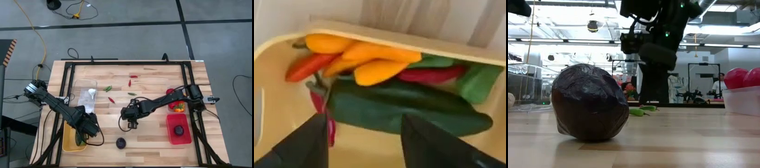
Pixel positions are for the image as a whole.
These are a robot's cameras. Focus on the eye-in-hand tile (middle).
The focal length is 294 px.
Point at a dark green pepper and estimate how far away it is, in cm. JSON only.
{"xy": [408, 105], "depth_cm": 22.2}
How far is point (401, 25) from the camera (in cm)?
22.5
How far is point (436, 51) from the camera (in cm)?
17.7
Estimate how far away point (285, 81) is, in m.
0.240
